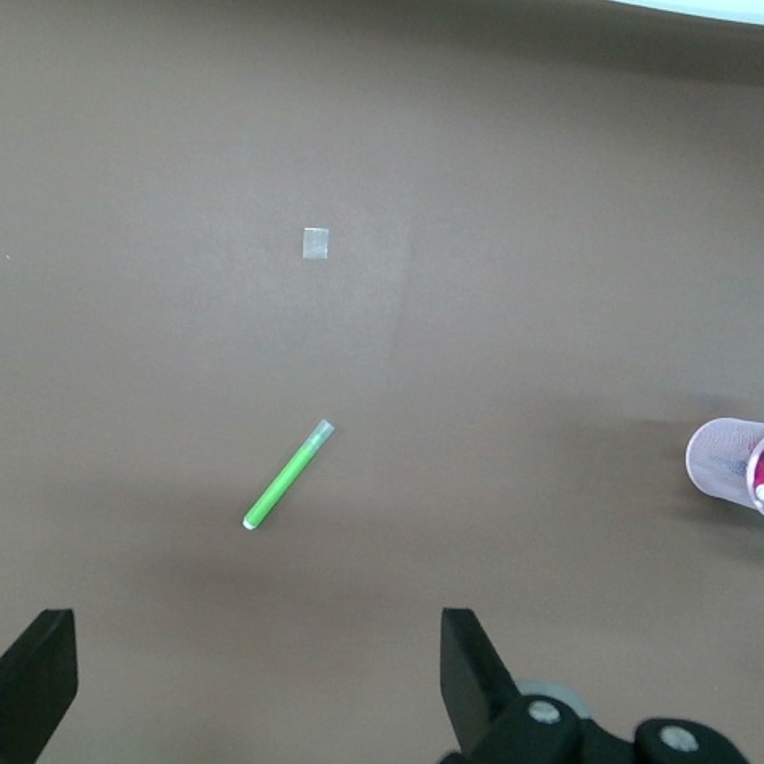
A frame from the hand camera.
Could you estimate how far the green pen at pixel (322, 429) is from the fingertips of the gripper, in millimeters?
449 millimeters
